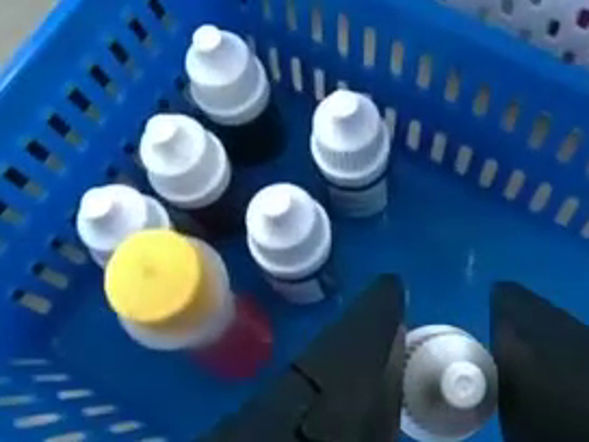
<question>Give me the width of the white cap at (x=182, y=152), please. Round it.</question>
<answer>2 cm</answer>
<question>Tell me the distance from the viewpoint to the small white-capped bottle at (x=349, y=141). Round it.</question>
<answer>15 cm</answer>
